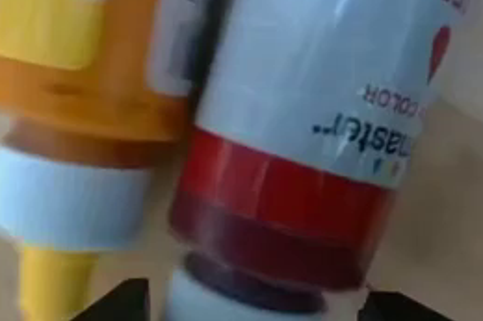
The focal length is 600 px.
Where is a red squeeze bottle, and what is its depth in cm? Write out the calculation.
Location: (353, 86)
Edges: (196, 116), (398, 187)
Span in the image = sqrt((398 - 196)^2 + (187 - 116)^2) = 214 px
True span: about 3.2 cm
Depth = focal length * true span / span in the image = 600 * 3.2 / 214 = 9.0 cm
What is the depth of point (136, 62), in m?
0.09
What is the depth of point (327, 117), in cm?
8.5
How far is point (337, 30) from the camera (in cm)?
8.2
